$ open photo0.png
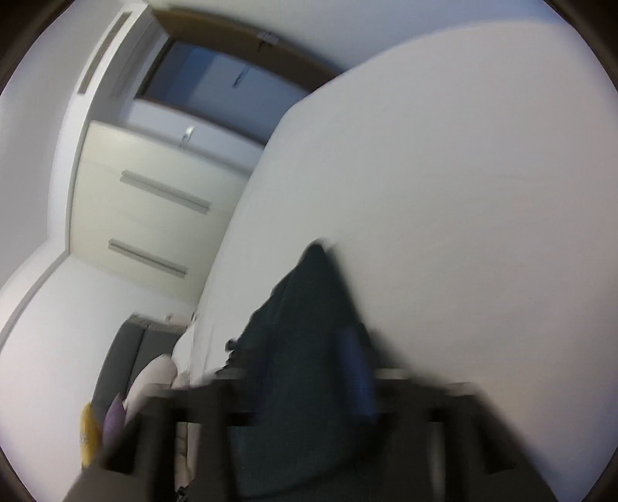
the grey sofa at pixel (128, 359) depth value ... 1.41 m.
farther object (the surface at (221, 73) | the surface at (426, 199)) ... The surface at (221, 73).
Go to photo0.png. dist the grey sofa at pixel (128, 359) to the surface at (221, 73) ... 3.35 m.
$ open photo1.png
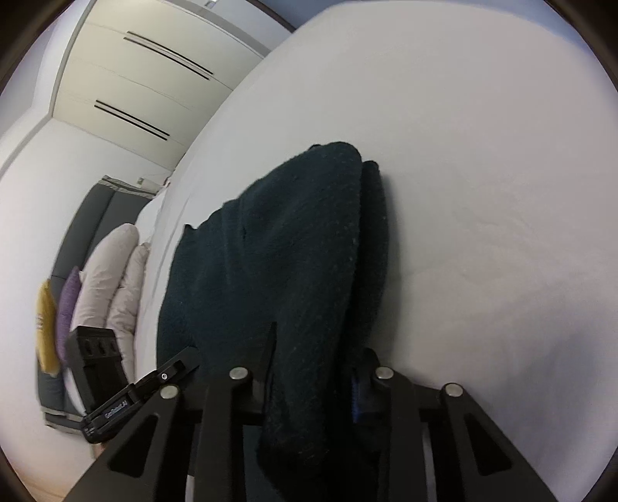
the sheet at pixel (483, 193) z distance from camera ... 0.09 m.
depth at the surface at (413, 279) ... 0.11 m.
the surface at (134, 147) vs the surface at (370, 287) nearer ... The surface at (370, 287).
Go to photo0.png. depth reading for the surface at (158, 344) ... 1.70 m.
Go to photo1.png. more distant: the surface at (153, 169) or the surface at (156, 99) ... The surface at (153, 169).
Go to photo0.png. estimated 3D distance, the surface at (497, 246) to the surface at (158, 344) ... 2.25 m.
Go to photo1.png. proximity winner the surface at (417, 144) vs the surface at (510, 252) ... The surface at (510, 252).
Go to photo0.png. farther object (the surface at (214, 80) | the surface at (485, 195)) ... The surface at (214, 80).
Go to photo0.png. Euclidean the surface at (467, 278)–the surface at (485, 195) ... 0.04 m.
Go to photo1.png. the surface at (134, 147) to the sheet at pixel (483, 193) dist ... 3.03 m.
